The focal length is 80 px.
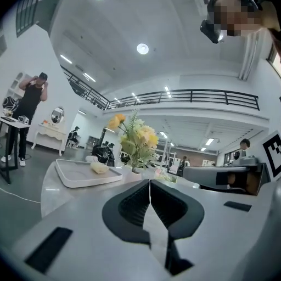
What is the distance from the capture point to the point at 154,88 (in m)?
3.959

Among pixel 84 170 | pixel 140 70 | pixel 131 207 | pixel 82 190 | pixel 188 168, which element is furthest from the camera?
pixel 140 70

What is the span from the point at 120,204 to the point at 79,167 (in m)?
0.440

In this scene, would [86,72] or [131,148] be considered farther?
[86,72]

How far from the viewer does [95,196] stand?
0.735ft

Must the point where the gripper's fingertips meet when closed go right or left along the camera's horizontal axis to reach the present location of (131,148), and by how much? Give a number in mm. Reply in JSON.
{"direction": "left", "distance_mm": 49}

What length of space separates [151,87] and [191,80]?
2.097 meters

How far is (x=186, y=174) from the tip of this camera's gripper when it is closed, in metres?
0.055

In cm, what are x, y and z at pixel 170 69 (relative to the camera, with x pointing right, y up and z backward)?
(123.9, 317.5, -281.8)

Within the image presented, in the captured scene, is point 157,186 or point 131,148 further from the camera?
point 131,148

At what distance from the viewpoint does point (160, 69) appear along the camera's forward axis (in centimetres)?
301.6

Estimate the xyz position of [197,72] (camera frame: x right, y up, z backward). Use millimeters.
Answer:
(2329, 2909, -2391)

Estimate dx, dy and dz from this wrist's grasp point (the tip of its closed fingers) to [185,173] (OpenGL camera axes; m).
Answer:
(0.053, -0.002, -0.009)

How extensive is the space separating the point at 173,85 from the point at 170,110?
1940mm

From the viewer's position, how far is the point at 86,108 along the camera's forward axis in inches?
158.39

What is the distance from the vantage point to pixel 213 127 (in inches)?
99.78

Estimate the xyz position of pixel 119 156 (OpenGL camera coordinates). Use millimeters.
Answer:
(-894, -657, -3439)

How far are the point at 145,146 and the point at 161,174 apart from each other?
324 millimetres

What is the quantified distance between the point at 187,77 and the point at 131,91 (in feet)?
10.655

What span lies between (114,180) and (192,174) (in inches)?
15.00

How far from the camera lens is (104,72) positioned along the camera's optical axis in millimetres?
4097

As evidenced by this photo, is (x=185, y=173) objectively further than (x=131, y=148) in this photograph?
No

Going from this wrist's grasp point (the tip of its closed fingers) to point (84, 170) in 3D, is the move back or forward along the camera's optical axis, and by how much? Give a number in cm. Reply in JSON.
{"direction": "forward", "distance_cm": 24.8}

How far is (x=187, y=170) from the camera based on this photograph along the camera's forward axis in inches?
4.56

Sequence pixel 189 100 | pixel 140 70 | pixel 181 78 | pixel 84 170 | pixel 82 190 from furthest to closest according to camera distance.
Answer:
pixel 140 70 → pixel 181 78 → pixel 189 100 → pixel 84 170 → pixel 82 190

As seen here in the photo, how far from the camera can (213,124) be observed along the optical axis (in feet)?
7.706

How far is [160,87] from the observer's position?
3.807 m
